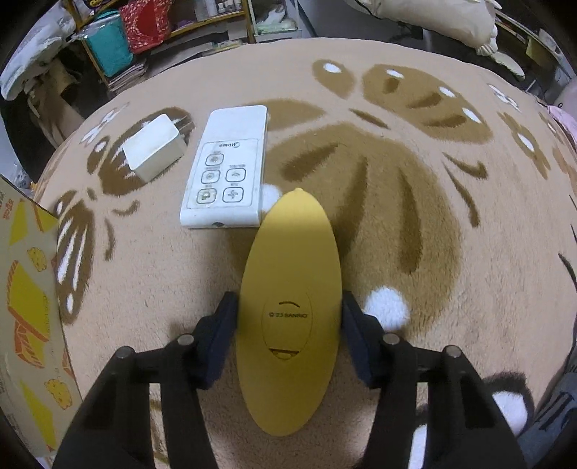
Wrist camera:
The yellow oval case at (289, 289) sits 0.109 metres from the camera.
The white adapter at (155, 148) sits 0.147 metres from the camera.
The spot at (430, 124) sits 0.161 metres from the camera.
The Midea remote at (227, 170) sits 0.136 metres from the camera.
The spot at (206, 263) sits 0.129 metres from the camera.
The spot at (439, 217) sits 0.128 metres from the camera.
